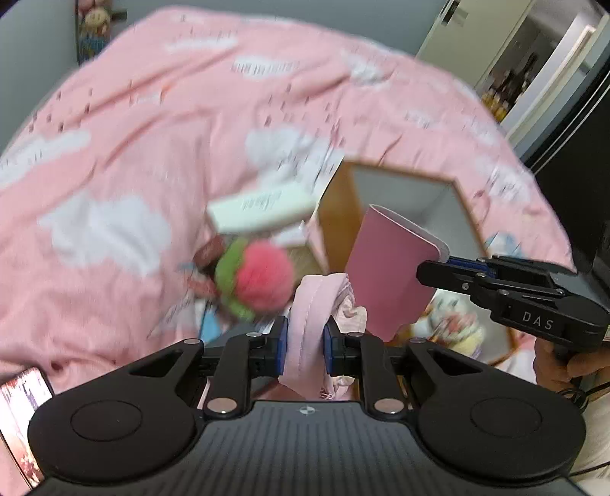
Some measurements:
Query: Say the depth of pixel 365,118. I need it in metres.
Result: Approximately 0.626 m.
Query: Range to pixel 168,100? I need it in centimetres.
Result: Approximately 42.7 cm.
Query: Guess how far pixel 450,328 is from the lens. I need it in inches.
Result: Approximately 13.5 in.
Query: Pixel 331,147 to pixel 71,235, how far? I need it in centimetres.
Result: Approximately 45.6 cm.
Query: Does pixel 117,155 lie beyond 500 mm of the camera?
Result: No.
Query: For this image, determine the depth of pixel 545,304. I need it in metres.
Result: Approximately 0.128 m.
